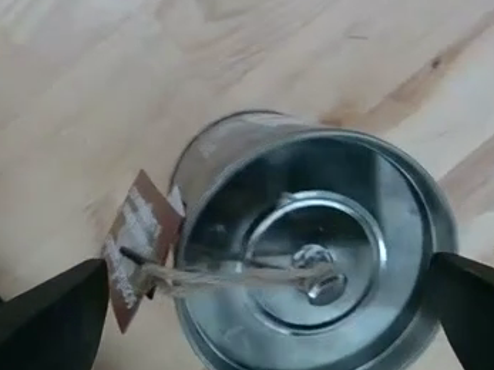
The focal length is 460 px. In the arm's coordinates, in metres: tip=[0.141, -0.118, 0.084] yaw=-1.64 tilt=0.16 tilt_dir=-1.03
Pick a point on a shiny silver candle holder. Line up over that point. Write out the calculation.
Shiny silver candle holder: at (312, 272)
Where the gripper would land: (260, 261)
Error right in the image ≈ 0.013 m
Error up in the image ≈ -0.004 m
Image right, in the arm's axes = (cos(yaw), sin(yaw)) = (cos(-1.64), sin(-1.64)) = (-0.069, -0.998)
Image up, in the arm's axes = (-sin(yaw), cos(yaw)) = (0.998, -0.069)
Move = error right · image right + error up · image up = 0.013 · (-0.069, -0.998) + (-0.004) · (0.998, -0.069) = (-0.005, -0.013) m
Target = tip + move = (0.141, -0.118) + (-0.005, -0.013) = (0.136, -0.131) m
Distance to move = √((-0.005)² + (-0.013)²) = 0.014 m
Lined up already (within 0.02 m)? 0.014 < 0.02, so yes
